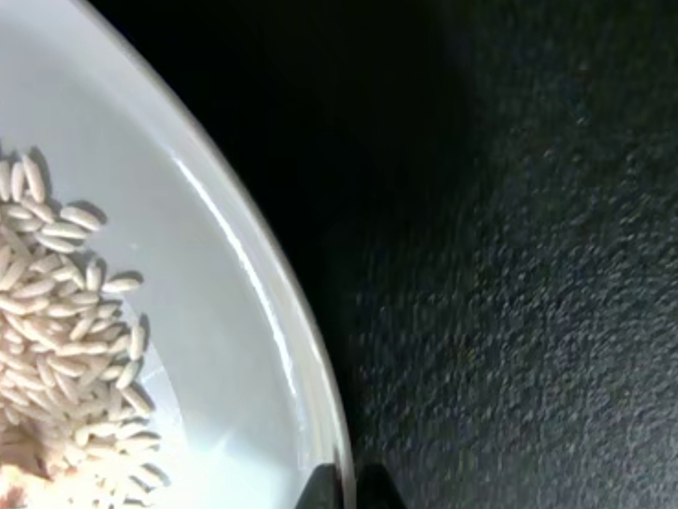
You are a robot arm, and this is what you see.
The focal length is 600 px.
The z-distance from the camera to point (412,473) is 105 mm.
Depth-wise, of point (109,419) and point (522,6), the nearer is point (522,6).
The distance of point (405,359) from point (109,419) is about 53 mm.
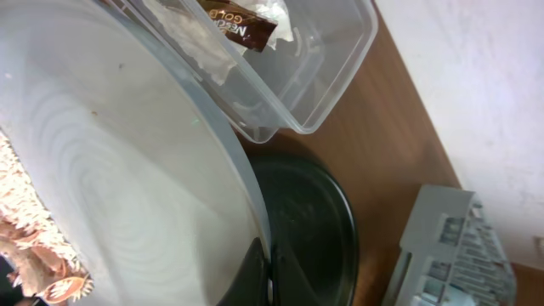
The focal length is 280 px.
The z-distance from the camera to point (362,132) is 492 mm.
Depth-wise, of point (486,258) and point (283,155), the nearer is point (283,155).
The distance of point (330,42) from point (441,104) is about 367 mm.
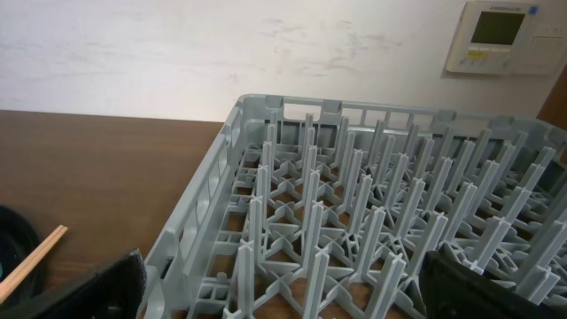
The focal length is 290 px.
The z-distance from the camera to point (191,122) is 620 mm.
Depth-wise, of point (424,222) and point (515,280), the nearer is point (515,280).
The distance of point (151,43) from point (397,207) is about 538 mm.
